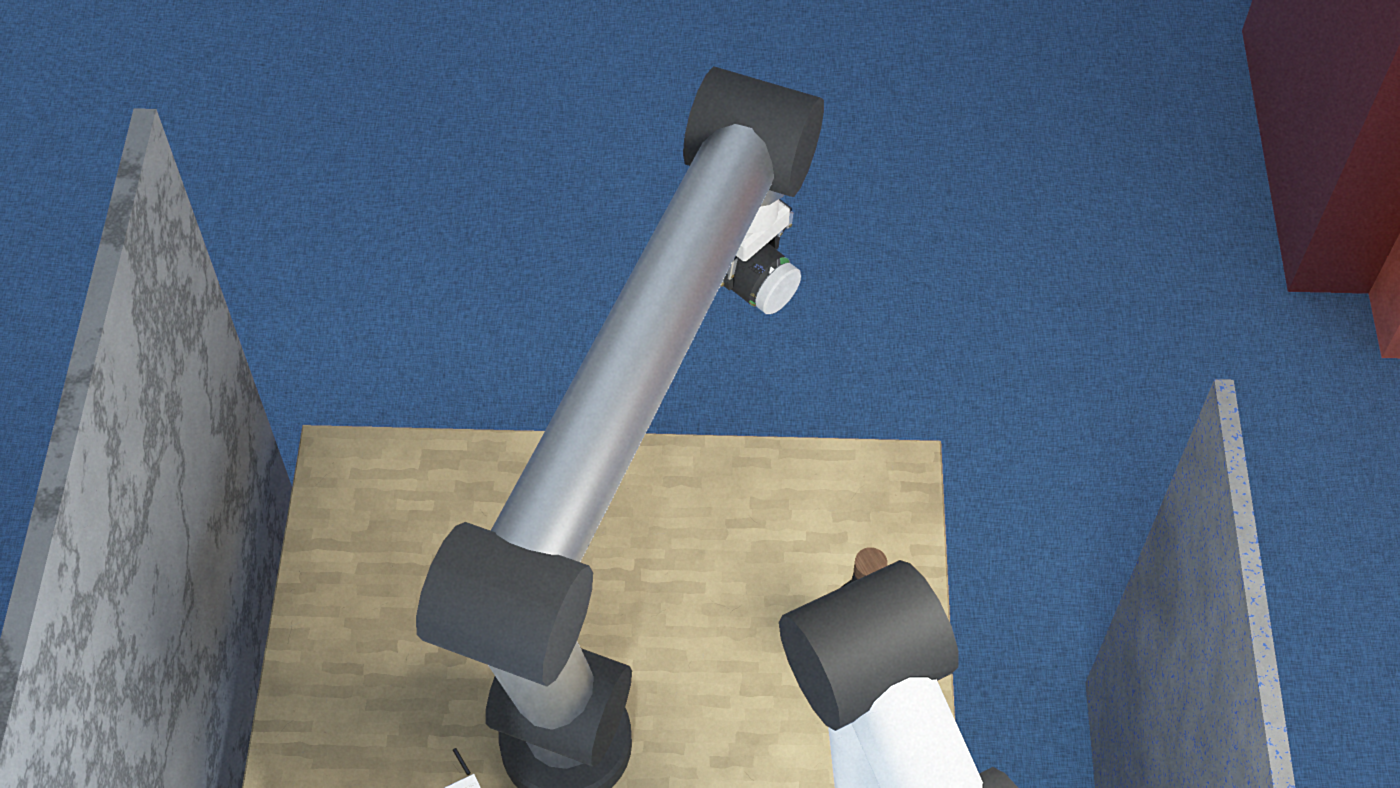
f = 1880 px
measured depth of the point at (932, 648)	4.6 feet
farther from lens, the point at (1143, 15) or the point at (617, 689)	the point at (1143, 15)
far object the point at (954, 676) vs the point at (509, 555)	the point at (954, 676)
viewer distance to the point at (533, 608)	4.7 feet
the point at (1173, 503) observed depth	7.0 feet
